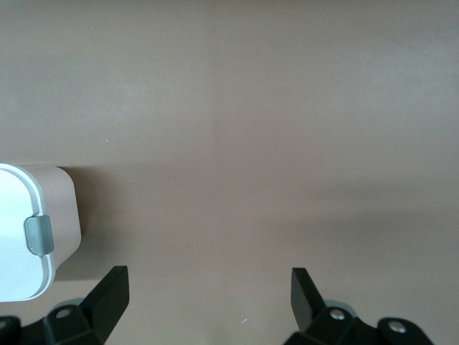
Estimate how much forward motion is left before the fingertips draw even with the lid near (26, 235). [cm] Roughly 27.2 cm
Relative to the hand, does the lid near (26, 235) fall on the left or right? Left
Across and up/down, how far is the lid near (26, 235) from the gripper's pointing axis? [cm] Left: 31.5 cm / down: 7.0 cm
